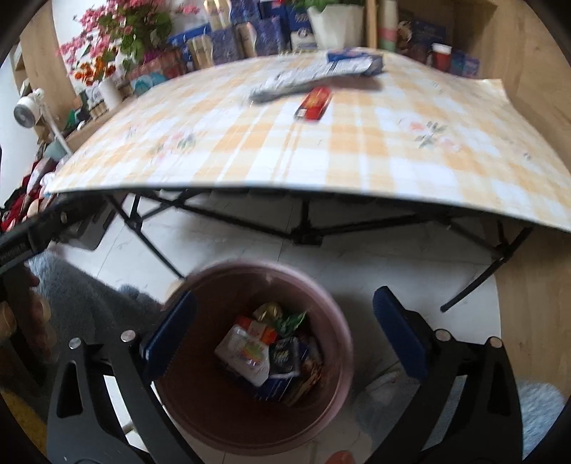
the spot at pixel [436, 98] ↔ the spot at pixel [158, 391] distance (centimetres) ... 56.8
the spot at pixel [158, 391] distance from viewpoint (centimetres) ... 18.4
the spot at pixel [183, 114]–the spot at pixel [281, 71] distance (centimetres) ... 20.8
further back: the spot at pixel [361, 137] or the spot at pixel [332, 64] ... spot at pixel [332, 64]
